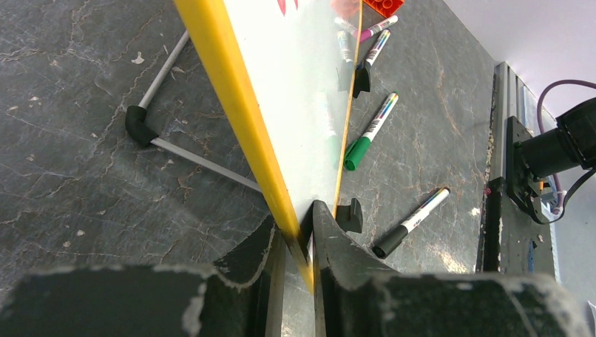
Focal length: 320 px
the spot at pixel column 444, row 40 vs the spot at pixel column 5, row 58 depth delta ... 37.1 cm
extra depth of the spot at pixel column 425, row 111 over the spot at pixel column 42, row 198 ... 24.5 cm
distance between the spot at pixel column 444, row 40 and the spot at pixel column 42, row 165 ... 58.2 cm
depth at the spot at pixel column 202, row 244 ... 18.8 cm
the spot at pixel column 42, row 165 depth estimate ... 16.2 cm
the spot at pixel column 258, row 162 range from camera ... 7.8 cm
